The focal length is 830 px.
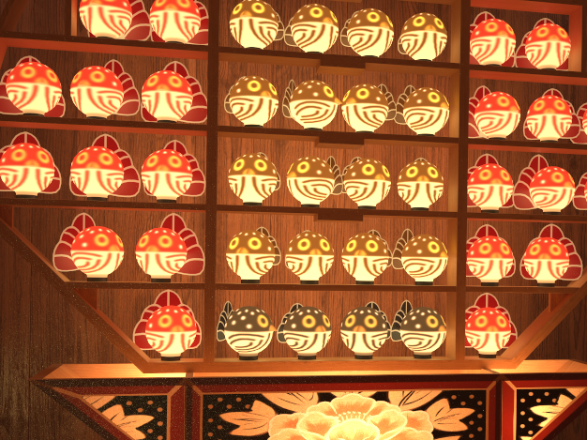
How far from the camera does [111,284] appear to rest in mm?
2317

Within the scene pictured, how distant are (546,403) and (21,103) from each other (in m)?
1.67

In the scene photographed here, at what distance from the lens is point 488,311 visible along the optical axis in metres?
2.45

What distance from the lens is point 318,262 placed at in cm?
237

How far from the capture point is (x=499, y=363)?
2415 mm

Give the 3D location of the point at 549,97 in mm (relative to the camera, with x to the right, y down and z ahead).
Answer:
(781, -378, 2498)

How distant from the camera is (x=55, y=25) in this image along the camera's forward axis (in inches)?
117

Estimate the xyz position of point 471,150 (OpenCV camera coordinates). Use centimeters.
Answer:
(67, -26, 309)

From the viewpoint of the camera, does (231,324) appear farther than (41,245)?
No

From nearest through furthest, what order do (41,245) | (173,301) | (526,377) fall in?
(526,377) → (173,301) → (41,245)

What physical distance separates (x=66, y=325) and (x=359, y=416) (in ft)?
3.85

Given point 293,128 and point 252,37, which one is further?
point 293,128

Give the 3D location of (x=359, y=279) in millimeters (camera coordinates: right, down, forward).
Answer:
(194, 173, 2425)

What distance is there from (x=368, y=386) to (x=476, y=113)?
0.90 metres

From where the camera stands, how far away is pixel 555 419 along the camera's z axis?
229 centimetres

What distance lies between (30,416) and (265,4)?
5.18 ft

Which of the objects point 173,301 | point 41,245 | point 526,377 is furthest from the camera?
point 41,245

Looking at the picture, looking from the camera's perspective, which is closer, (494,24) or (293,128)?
(494,24)

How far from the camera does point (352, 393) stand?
2240 millimetres

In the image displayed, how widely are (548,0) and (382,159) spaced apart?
841mm

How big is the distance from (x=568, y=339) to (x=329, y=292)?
95 centimetres

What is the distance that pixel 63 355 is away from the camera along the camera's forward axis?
2.90 meters

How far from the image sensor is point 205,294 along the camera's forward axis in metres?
2.34
